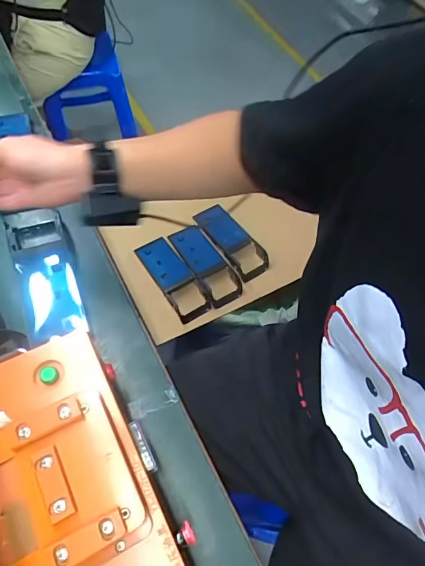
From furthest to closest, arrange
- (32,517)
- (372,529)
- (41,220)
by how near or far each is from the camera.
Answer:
(41,220) → (372,529) → (32,517)

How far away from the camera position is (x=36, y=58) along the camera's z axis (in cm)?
120.4

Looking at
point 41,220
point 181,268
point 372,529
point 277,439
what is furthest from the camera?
point 181,268

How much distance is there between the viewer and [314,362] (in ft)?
1.496

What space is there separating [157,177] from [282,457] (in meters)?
0.398

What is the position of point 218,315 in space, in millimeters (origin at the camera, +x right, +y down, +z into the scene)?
(13, 73, 859)

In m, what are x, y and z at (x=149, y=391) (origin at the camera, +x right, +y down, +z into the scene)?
(-0.082, 0.140, 0.500)

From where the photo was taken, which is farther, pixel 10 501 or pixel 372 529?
pixel 372 529

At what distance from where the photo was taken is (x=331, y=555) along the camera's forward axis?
46.6 cm

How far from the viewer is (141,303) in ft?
2.728

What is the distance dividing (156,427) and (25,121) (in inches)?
23.30

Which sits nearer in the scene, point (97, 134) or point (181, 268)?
point (181, 268)

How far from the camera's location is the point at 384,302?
11.87 inches

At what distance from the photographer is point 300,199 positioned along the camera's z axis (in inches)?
17.64

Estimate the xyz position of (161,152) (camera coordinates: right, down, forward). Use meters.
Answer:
(-0.060, -0.153, 0.456)

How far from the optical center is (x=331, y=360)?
431 mm

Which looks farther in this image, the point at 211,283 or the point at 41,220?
the point at 211,283

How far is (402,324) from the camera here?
0.288 meters

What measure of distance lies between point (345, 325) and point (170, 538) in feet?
0.797

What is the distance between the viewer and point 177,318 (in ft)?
2.729

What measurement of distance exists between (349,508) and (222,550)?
0.157 meters

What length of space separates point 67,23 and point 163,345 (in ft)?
3.542

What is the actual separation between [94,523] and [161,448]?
0.559 feet
